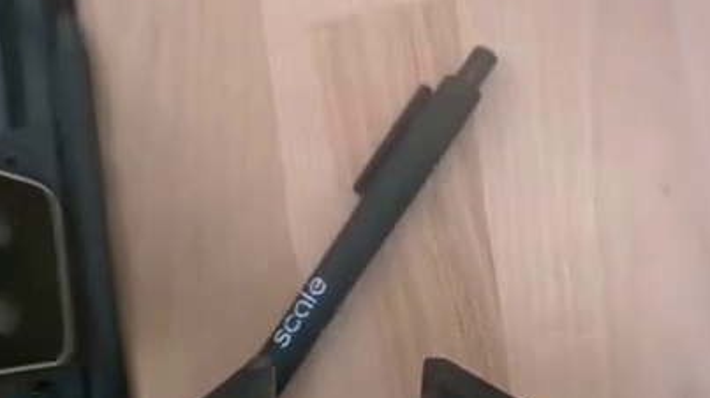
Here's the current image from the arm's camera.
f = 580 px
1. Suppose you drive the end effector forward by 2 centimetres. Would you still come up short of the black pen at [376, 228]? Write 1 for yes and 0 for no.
1
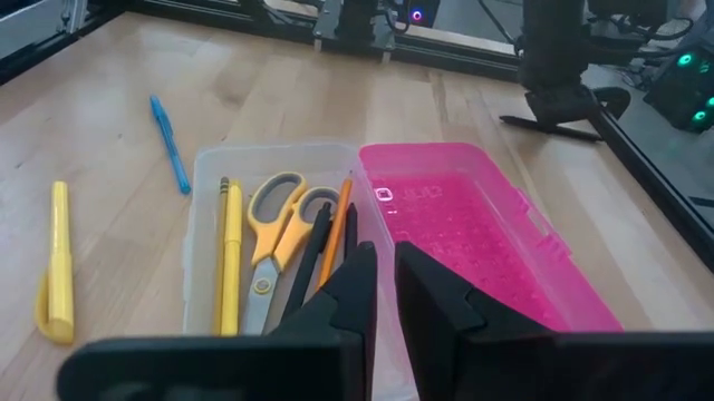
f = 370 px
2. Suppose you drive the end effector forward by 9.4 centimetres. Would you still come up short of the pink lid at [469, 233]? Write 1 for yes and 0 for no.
1
